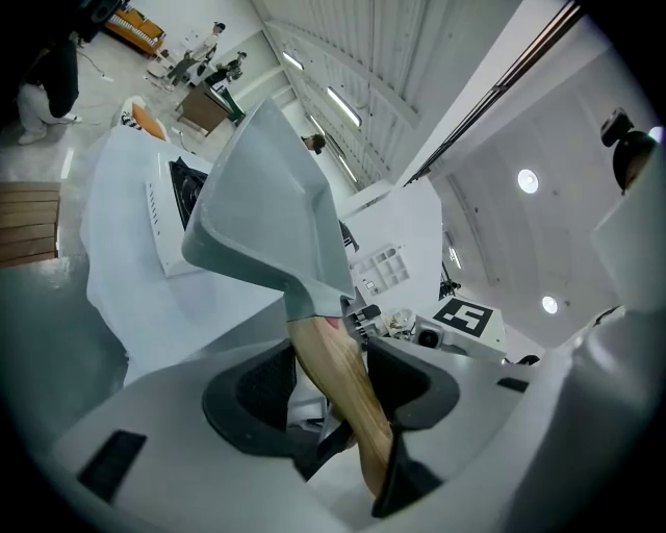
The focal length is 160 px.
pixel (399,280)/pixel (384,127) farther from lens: Pixel (399,280)
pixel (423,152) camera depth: 1.64m
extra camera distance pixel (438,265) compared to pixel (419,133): 2.51m
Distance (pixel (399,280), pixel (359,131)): 3.89m
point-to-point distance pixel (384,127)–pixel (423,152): 1.17m
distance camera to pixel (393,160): 2.78m
